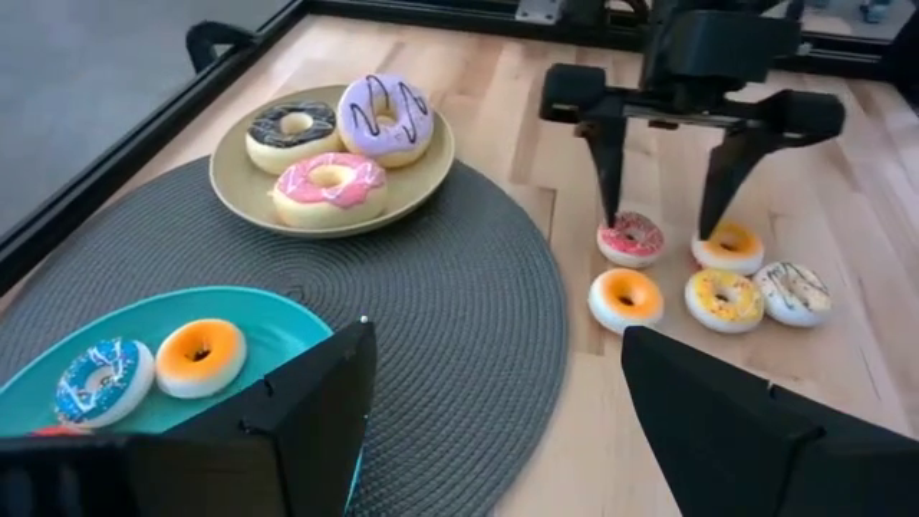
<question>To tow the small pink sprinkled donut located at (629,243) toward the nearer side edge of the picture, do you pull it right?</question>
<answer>Yes.</answer>
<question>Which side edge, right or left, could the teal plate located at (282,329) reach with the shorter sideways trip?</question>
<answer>Left.</answer>
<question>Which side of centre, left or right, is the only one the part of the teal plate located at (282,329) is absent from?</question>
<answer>Right.</answer>
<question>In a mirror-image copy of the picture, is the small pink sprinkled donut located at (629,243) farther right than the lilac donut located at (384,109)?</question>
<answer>No.</answer>
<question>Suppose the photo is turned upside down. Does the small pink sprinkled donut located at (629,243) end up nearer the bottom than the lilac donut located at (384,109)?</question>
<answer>No.</answer>
